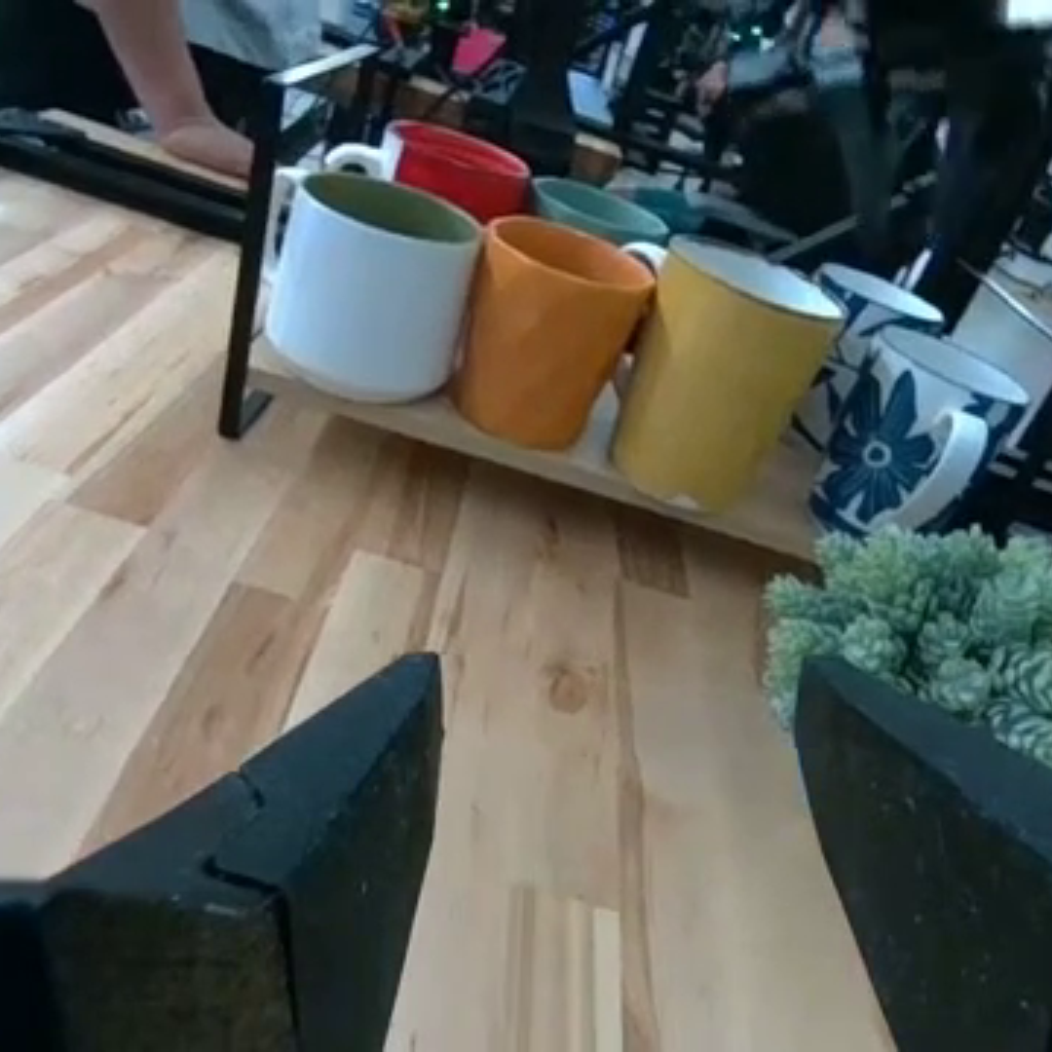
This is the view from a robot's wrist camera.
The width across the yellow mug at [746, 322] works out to 0.089 m.
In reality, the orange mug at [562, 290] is 0.076 m wide.
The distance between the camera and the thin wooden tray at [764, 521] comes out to 0.524 m.
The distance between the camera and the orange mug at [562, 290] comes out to 0.448 m.
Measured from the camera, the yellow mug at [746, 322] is 0.452 m away.
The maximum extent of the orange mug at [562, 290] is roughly 0.119 m.
